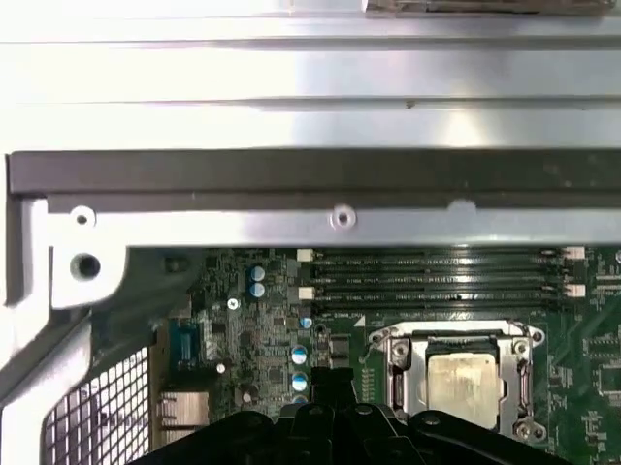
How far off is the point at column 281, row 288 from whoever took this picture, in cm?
22.1 centimeters
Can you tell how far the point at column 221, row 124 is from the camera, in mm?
251 millimeters
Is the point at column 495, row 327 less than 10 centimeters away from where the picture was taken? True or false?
false
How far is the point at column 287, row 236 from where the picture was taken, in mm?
74 millimeters
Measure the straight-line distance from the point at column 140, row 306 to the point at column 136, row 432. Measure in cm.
8.5 centimeters
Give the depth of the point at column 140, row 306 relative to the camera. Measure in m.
0.123 meters
